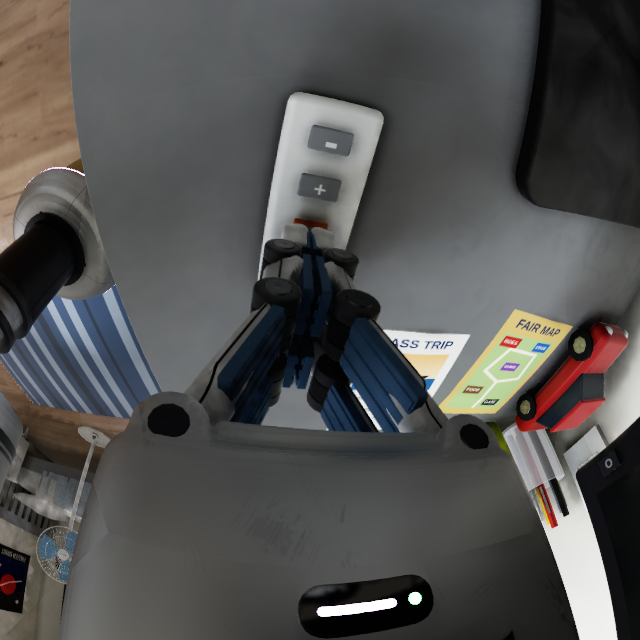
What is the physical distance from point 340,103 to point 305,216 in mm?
60

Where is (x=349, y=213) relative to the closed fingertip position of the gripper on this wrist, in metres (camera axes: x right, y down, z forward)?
(0.024, -0.038, 0.006)

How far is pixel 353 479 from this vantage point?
0.150ft

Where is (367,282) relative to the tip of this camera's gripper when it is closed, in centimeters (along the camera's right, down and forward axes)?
(4.0, -0.8, 5.7)

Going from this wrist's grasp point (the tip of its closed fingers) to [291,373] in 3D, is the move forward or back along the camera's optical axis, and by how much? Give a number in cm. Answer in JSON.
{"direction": "back", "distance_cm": 2.8}

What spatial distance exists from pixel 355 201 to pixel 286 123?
0.052m

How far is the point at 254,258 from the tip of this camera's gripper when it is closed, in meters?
0.055

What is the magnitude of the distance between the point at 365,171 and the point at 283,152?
0.132ft

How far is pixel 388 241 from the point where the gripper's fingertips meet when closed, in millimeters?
71

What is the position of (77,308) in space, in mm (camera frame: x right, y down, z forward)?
(-1088, -52, 1116)

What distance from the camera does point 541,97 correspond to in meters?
0.110

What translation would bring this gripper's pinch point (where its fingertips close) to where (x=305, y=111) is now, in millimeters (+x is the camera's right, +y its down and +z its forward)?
(3, -76, -29)

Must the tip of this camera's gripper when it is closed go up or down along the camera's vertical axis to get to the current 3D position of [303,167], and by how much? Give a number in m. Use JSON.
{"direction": "up", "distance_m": 0.055}

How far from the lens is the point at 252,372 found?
0.243ft

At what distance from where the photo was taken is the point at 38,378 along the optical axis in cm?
142.8

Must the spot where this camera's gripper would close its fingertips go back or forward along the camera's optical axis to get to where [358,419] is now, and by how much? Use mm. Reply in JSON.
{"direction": "back", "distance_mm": 52}

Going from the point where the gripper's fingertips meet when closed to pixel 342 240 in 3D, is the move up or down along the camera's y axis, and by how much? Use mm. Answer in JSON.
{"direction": "up", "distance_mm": 26}

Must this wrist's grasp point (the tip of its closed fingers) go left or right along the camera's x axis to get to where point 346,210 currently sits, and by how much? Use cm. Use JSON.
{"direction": "right", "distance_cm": 2.3}

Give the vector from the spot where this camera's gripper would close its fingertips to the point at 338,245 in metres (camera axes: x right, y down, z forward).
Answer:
(0.019, -0.023, 0.018)

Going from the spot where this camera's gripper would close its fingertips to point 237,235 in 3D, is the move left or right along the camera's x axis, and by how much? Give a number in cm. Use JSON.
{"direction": "left", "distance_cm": 4.0}
